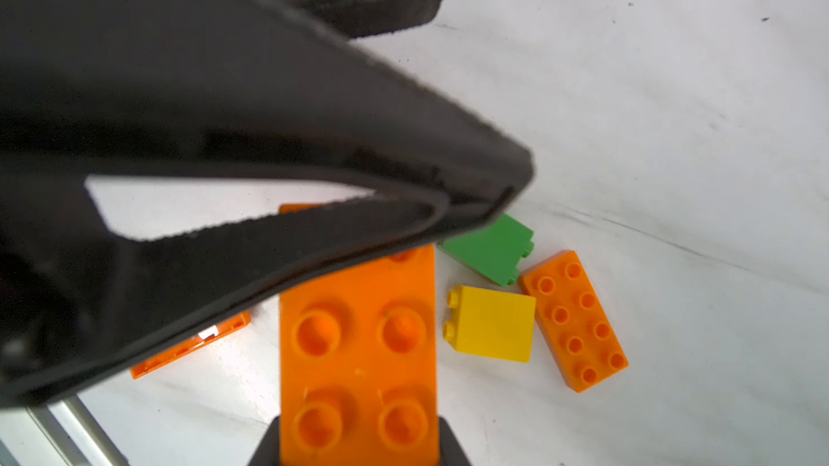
The studded orange top brick at (573,321) is roughly 34 mm across.
The yellow brick at (490,326) is roughly 42 mm across.
